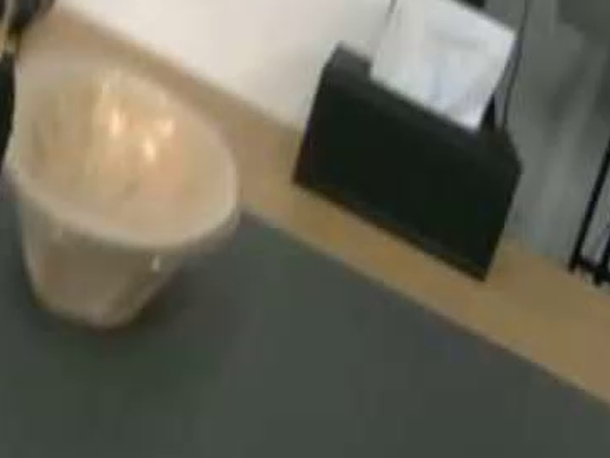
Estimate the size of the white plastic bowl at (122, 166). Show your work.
Physical size ≈ 16.9 cm
Edge pixels: (122, 69), (122, 322)
Apparent size = 322 - 69 = 253 px
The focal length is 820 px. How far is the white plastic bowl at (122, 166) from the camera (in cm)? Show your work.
Distance from the camera = focal length · physical size / apparent size = 820 · 16.9 / 253 = 54.8 cm
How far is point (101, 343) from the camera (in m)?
0.454
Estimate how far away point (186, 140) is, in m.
0.573
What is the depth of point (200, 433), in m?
0.424
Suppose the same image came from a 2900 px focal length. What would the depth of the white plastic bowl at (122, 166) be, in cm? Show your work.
Distance from the camera = focal length · physical size / apparent size = 2900 · 16.9 / 253 = 193.7 cm
